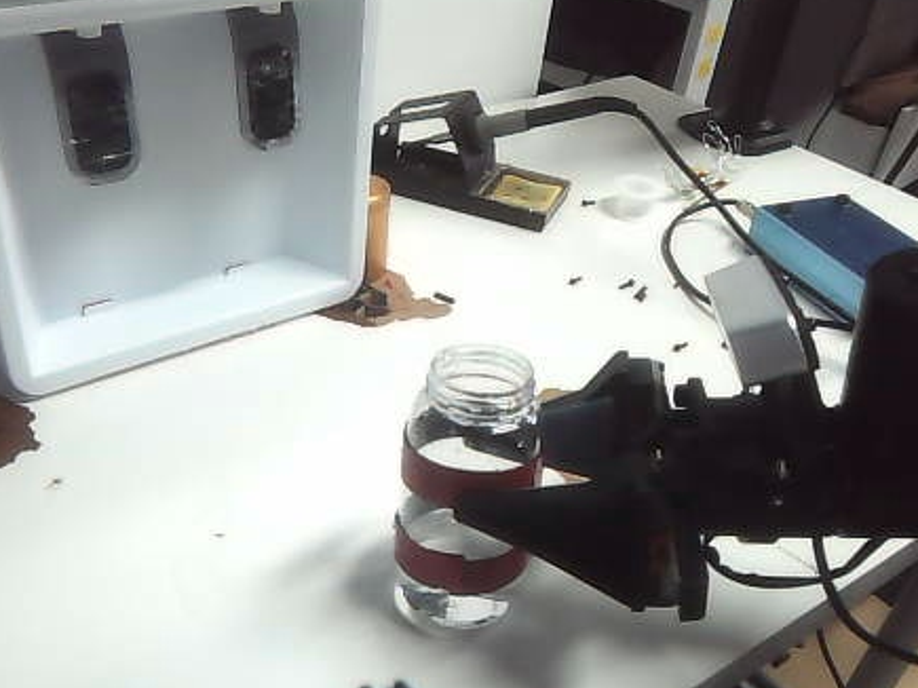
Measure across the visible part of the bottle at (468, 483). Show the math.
Actual span ≈ 13.2 cm
Edge pixels: (452, 628), (484, 345)
Span in the image = √((484 - 452)² + (628 - 345)²) = 285 px
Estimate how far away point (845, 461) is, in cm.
36.7
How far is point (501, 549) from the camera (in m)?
0.422
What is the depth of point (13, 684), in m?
0.432
